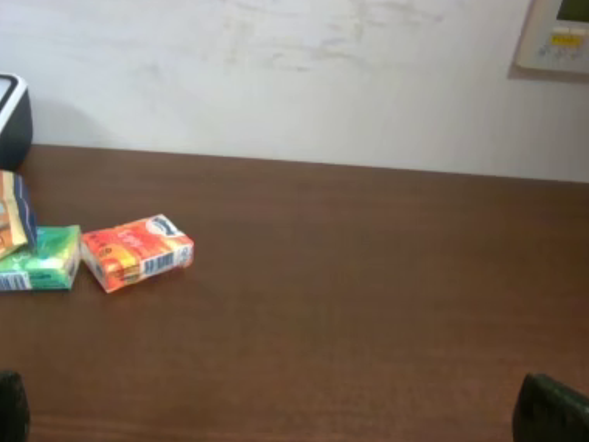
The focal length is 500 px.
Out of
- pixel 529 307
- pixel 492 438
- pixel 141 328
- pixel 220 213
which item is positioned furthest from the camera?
pixel 220 213

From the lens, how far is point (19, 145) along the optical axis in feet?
1.720

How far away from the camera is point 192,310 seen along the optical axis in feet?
1.217

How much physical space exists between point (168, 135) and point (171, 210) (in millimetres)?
157

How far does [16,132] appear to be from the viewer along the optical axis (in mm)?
507

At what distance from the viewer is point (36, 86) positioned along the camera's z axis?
56.7 cm

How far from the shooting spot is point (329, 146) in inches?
25.53

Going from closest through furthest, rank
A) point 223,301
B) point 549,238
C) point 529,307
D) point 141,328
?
point 141,328 → point 223,301 → point 529,307 → point 549,238

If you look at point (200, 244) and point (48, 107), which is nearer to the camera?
point (200, 244)

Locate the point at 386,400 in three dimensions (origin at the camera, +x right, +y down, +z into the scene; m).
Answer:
(0.057, 0.113, 0.321)

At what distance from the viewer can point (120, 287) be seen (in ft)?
1.249

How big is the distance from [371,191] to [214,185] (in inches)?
7.23

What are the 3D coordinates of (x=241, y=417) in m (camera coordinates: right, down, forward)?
(-0.032, 0.115, 0.294)

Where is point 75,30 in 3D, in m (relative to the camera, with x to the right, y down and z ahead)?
(-0.245, -0.213, 0.543)

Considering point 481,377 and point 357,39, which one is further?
point 357,39

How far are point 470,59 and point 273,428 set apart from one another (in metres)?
0.505

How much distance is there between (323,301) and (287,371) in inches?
3.27

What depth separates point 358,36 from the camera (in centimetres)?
58.5

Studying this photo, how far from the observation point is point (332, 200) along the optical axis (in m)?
0.564

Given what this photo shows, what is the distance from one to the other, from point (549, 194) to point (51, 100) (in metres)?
0.629

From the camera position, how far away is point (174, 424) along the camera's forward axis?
283mm

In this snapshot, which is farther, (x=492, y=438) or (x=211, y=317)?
(x=211, y=317)

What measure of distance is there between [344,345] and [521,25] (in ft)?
1.521
